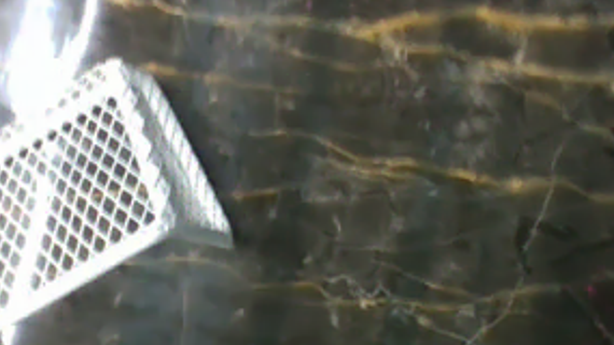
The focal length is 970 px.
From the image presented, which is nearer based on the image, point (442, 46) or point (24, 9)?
point (442, 46)

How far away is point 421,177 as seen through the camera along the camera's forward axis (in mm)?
288

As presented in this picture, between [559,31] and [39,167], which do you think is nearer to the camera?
[559,31]

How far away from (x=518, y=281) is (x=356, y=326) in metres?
0.05

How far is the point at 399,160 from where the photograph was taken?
0.29 metres

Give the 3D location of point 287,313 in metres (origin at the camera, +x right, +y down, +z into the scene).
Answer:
(-0.006, 0.042, 0.290)

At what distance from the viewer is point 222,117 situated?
0.991 feet

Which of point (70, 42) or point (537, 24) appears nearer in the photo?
point (537, 24)

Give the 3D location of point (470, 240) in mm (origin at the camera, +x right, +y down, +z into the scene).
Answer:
(47, 20, 282)

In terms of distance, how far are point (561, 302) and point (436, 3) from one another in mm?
94

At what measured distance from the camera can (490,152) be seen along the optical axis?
285 millimetres

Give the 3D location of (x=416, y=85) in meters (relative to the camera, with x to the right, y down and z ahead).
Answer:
(0.032, -0.026, 0.291)

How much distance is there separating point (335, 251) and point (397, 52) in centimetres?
6.2

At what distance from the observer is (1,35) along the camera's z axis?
321 mm

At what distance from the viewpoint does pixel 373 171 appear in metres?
0.29

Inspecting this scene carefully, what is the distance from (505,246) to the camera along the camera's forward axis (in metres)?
0.28

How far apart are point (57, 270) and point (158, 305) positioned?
34 millimetres

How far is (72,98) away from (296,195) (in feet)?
0.26

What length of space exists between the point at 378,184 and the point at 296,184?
25 millimetres

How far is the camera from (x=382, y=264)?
28.6 centimetres

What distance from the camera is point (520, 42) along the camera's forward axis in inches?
11.30
